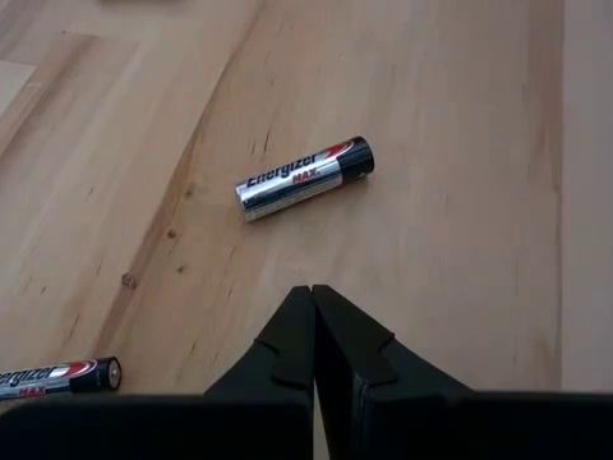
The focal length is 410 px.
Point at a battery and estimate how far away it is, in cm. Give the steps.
Location: (342, 164)
Edges: (240, 203), (371, 151)
Apparent size = √((371 - 240)² + (203 - 151)²) = 141 px
Physical size ≈ 4.9 cm
Distance = focal length · physical size / apparent size = 410 · 4.9 / 141 = 14.2 cm
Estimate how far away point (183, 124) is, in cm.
17.4
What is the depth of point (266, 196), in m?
0.143
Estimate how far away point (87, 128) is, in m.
0.178
